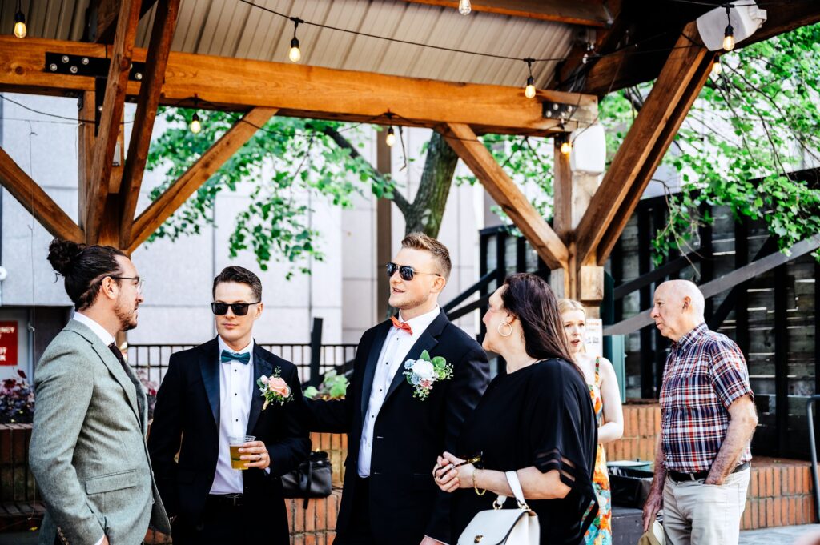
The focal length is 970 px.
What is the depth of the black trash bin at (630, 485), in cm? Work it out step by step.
Opposite edges: (609, 476), (652, 476)
Physical size ~ 28.2 cm
Size in the image = 652 - 609 = 43 px
Distance = focal length * physical size / size in the image = 970 * 28.2 / 43 = 636.1 cm
